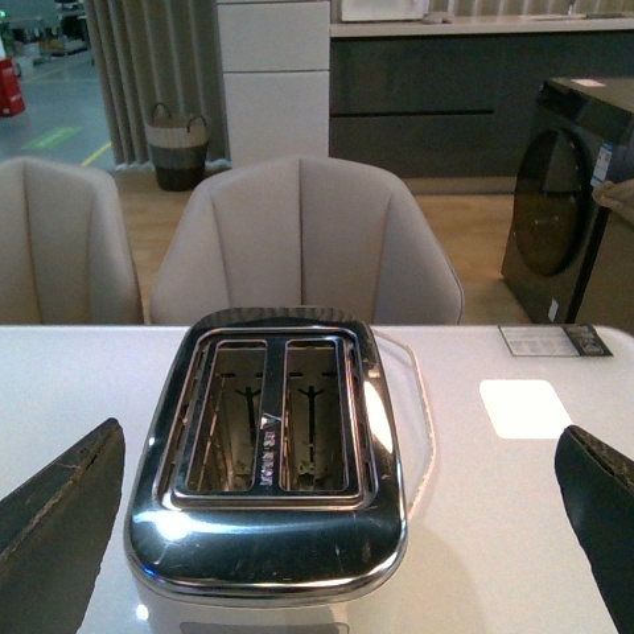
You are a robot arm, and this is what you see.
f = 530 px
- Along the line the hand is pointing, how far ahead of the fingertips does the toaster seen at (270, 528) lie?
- 10.4 centimetres
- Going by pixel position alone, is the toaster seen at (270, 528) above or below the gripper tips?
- Below
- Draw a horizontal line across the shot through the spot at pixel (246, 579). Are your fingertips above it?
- Yes
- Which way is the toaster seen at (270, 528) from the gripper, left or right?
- Left
